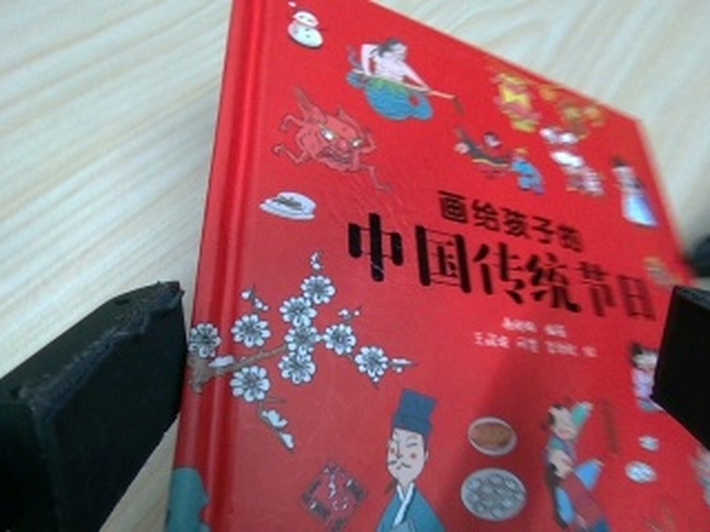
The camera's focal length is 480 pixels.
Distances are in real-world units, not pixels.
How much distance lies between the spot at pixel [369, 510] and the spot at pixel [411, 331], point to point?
About 3.6 centimeters
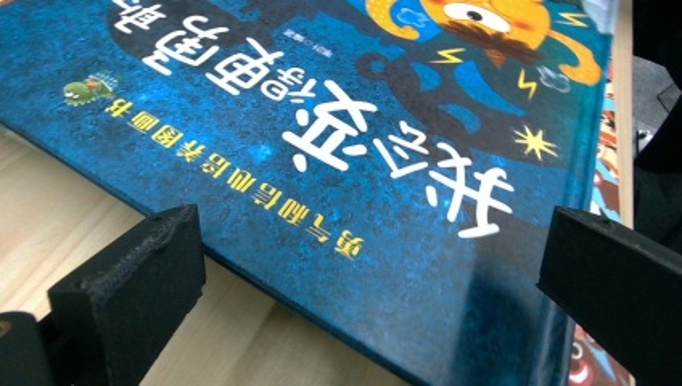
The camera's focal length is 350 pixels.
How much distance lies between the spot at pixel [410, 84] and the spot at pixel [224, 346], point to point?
About 12.5 centimeters
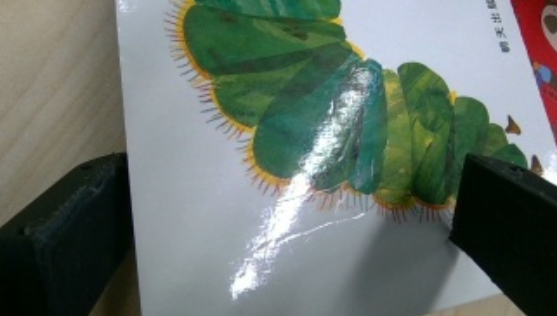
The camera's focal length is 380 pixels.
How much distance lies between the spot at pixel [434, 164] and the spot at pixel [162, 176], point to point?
About 7.1 centimeters
